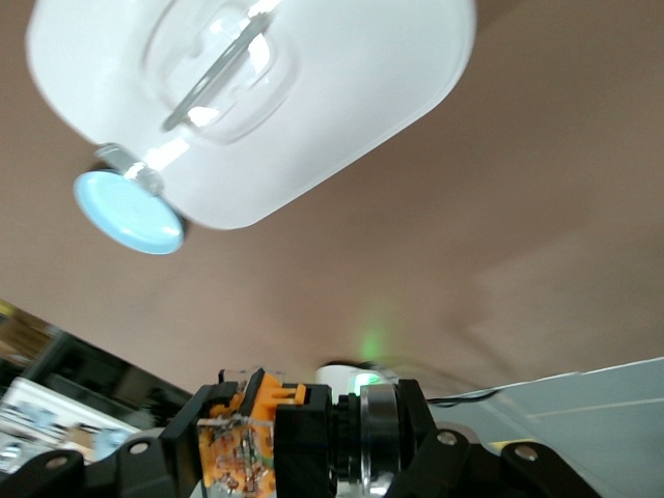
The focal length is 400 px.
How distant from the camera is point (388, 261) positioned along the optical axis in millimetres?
642

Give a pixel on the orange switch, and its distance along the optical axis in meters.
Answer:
[254, 436], 0.121 meters

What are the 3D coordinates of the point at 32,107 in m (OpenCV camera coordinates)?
(-0.442, -0.210, 0.583)

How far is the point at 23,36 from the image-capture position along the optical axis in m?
0.501

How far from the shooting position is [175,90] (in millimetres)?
319

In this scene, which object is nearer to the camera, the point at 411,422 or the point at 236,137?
the point at 411,422

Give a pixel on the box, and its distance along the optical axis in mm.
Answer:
(342, 93), 290 mm

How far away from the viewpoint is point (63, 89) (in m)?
0.346

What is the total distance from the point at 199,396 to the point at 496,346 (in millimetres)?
703

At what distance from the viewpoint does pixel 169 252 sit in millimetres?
737

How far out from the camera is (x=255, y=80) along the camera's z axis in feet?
0.976

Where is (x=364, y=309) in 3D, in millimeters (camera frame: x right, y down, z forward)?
(57, 110, 753)

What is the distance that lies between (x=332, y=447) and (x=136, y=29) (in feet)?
1.021

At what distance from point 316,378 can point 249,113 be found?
0.821 meters

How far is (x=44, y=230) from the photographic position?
0.829 metres

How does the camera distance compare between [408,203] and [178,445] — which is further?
[408,203]

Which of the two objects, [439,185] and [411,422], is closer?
[411,422]

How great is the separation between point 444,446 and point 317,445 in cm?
3.7

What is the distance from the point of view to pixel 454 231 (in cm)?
56.3
